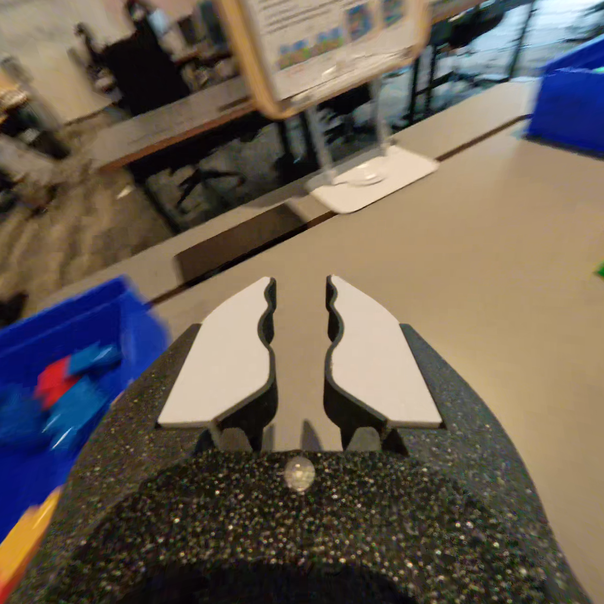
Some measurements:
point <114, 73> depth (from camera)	2.048 meters.
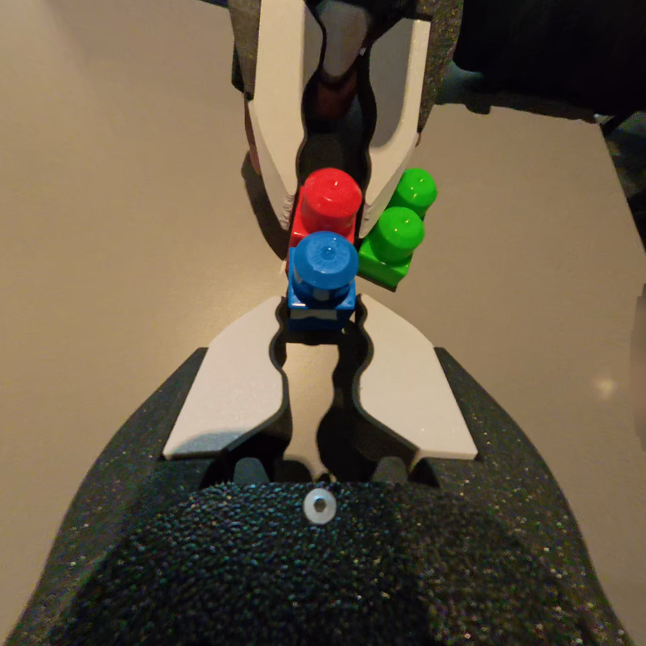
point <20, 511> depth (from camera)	0.110 meters.
